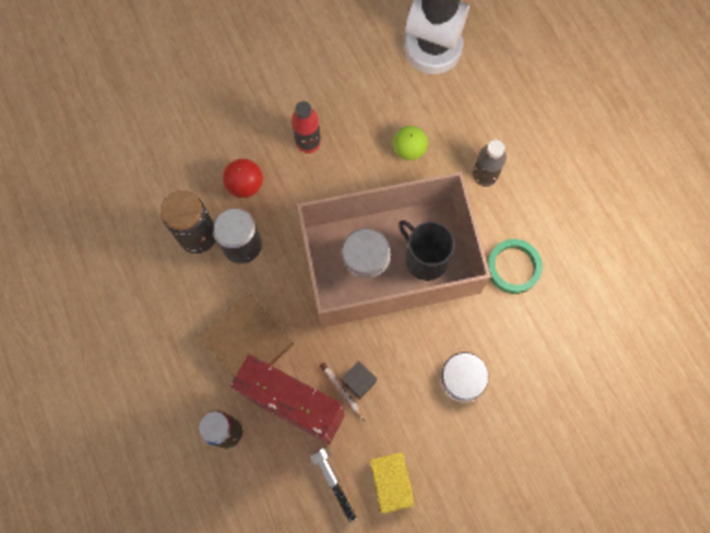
Query: Give the depth of the mug at x=428, y=248 relative to the camera. Answer in meters. A rough figure will do.
Result: The mug at x=428, y=248 lies at roughly 1.4 metres from the camera.
Query: How much distance separates the camera from the can at x=465, y=376 (meters)? A rough figure will do.
Result: Measured from the camera, the can at x=465, y=376 is 1.3 metres away.
Query: If I drew a straight line from the bottle at x=489, y=163 to the mug at x=428, y=248, how long would it be (meters)? A rough figure will do.
Result: The distance of the bottle at x=489, y=163 from the mug at x=428, y=248 is about 0.2 metres.
Query: Tell which is farther away: the surface at x=326, y=400 or the surface at x=132, y=508.
Result: Comparing the surface at x=326, y=400 with the surface at x=132, y=508, the object at greater depth is the surface at x=132, y=508.
Query: What distance is the surface at x=206, y=224 from the camera at (meters)? A rough figure will do.
Result: The surface at x=206, y=224 sits 1.4 metres from the camera.
